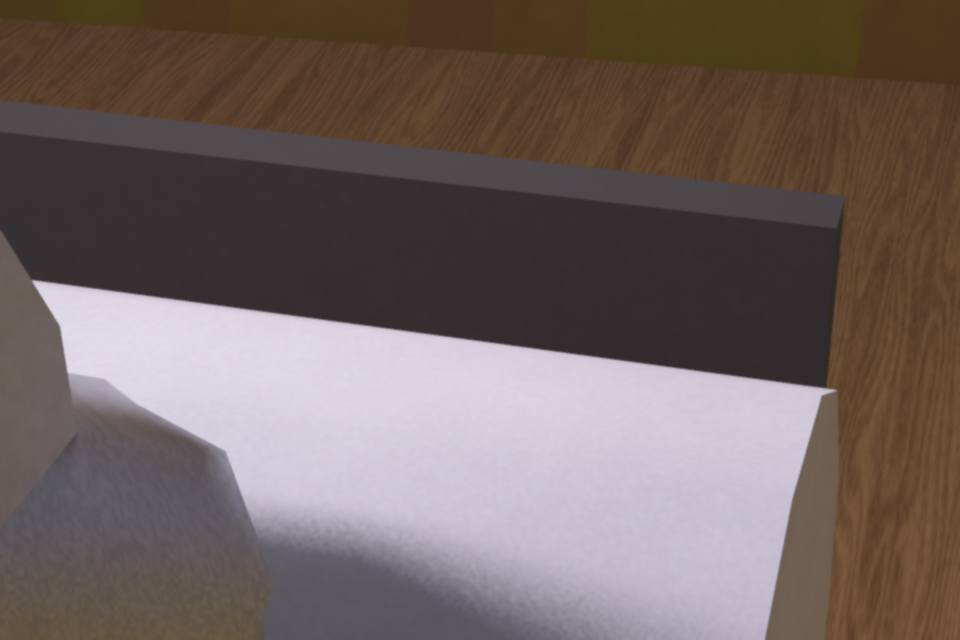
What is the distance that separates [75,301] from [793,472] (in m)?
0.087

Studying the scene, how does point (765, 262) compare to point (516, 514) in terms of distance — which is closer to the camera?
point (516, 514)

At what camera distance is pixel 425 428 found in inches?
11.22

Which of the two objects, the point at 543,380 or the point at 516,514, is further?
the point at 543,380

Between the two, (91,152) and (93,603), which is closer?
(93,603)

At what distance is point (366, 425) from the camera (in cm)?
28.5

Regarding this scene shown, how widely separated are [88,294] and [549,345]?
0.352 meters

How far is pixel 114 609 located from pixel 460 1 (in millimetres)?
3460

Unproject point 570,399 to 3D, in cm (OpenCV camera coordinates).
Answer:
(1.0, 0.9, 29.2)

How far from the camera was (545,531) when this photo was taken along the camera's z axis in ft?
0.898

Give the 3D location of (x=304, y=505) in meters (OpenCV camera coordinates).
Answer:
(-0.018, 0.019, 0.278)

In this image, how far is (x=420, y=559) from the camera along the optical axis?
273 millimetres

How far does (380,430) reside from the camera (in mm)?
284

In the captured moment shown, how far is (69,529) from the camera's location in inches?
10.21

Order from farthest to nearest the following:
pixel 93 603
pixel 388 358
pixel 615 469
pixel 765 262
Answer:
pixel 765 262, pixel 388 358, pixel 615 469, pixel 93 603

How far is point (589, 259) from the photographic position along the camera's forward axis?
64.6 cm

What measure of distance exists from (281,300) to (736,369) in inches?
4.52

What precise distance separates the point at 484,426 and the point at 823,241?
35.5 cm

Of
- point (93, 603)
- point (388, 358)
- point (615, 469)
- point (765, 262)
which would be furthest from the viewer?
point (765, 262)

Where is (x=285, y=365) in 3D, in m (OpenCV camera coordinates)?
(-0.022, 0.005, 0.297)

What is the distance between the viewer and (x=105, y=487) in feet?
0.877

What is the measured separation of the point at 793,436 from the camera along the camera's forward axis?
0.937ft

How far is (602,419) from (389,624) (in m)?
0.036
